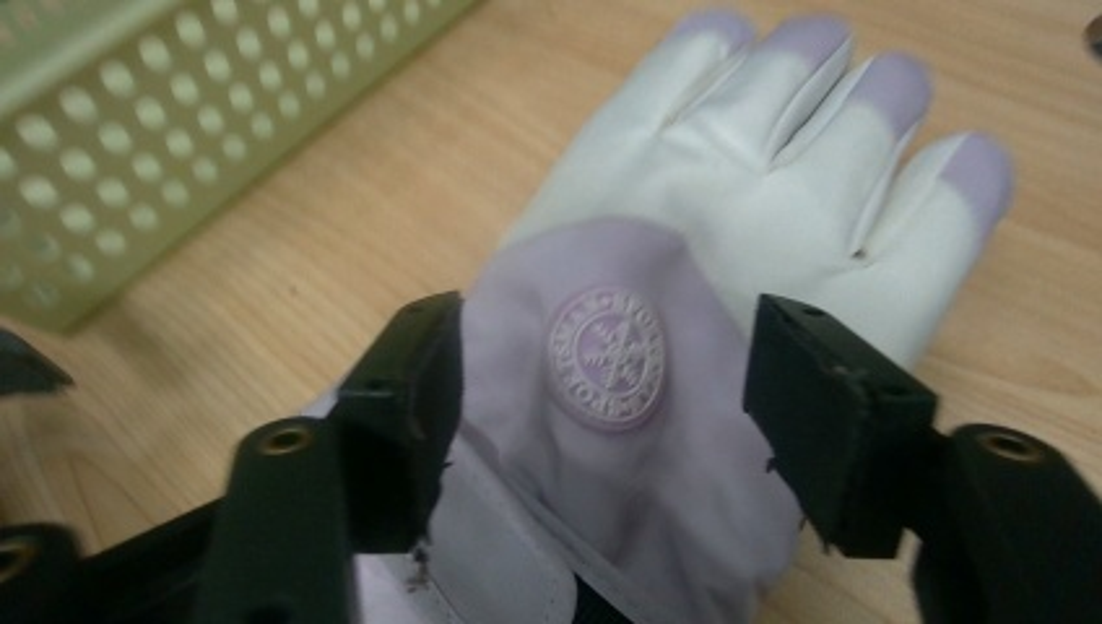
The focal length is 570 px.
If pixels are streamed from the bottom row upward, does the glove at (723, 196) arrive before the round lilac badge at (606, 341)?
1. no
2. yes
1

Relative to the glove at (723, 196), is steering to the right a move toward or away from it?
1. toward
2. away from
1

